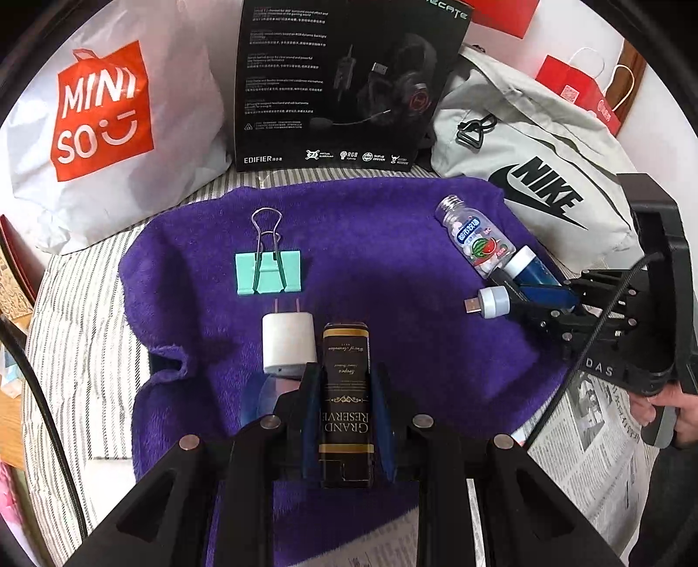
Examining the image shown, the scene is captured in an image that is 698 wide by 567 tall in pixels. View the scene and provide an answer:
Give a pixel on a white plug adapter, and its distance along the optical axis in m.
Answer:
(287,342), 0.128 m

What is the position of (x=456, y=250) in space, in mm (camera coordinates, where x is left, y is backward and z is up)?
(-102, -227, 48)

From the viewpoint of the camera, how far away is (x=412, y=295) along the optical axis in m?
0.190

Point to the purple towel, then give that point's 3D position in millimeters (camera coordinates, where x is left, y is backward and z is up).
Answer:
(384, 261), at (-30, -203, 32)

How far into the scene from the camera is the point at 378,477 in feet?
0.391

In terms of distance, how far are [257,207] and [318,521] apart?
201 mm

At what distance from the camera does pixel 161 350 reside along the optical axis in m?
0.102

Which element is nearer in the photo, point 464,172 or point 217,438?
point 217,438

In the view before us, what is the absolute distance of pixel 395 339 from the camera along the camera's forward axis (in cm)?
16.8

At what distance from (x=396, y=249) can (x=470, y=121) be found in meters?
0.204

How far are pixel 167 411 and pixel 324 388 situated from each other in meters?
0.072

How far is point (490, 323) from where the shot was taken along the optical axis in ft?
0.624

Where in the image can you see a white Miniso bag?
(105, 118)

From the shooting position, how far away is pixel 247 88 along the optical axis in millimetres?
164

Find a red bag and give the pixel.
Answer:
(579, 96)

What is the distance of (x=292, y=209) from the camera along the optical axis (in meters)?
0.190

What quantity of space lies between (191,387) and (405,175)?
309 millimetres

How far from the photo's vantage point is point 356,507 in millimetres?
110

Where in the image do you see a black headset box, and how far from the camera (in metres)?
[344, 83], 0.185 metres

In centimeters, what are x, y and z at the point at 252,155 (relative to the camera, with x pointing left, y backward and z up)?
(9.3, -22.8, 14.8)

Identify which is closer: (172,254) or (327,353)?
(327,353)

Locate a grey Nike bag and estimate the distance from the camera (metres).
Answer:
[536, 182], 0.232 metres

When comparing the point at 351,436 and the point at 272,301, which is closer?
the point at 351,436
